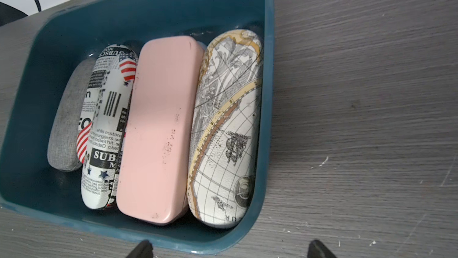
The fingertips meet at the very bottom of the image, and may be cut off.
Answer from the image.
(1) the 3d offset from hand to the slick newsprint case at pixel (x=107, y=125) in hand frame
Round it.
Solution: Left by 13 centimetres; up by 0 centimetres; forward by 12 centimetres
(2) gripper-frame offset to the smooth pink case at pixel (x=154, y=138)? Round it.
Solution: Left by 7 centimetres; up by 0 centimetres; forward by 10 centimetres
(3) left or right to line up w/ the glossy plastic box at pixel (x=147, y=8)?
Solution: Left
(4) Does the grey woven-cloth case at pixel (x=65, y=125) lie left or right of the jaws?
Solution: Left
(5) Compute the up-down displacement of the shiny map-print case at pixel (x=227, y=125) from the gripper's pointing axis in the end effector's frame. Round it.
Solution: Up by 2 centimetres
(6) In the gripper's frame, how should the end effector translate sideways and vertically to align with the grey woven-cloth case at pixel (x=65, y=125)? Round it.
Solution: Left by 23 centimetres; down by 3 centimetres
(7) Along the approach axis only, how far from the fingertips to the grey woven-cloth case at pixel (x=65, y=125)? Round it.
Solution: About 19 centimetres
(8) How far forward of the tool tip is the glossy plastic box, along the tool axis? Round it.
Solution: About 23 centimetres
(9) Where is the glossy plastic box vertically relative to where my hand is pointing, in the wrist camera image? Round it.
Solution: Up by 10 centimetres
